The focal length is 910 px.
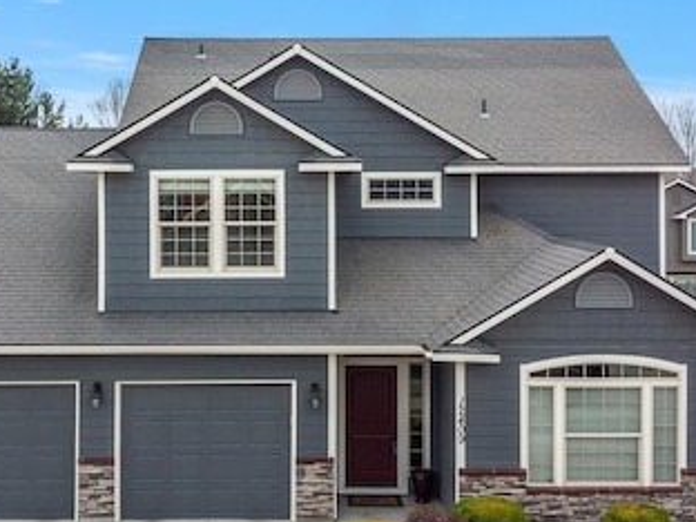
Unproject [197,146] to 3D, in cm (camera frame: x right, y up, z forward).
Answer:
(-229, 174, 1379)

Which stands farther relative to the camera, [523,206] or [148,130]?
[523,206]

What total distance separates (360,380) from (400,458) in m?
1.43

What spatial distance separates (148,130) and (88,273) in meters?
2.53

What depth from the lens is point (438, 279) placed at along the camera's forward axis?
49.0ft

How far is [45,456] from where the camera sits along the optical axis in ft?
43.3

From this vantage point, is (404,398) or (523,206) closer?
(404,398)

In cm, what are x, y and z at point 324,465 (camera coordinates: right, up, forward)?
(-35, -301, 1335)

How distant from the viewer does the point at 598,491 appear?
1285 cm

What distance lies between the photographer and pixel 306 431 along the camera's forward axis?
529 inches

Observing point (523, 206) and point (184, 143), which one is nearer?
point (184, 143)

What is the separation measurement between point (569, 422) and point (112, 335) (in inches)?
262

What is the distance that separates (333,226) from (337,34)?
10764 mm

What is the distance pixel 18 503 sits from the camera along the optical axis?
13.1m

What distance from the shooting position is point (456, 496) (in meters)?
12.9

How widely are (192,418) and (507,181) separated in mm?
7719

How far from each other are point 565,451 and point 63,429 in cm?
725

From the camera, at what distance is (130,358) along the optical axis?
1325 centimetres

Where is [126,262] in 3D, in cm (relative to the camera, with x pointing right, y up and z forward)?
(-338, -2, 1373)

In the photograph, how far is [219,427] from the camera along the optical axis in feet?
44.0

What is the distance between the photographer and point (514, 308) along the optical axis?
12.6 m
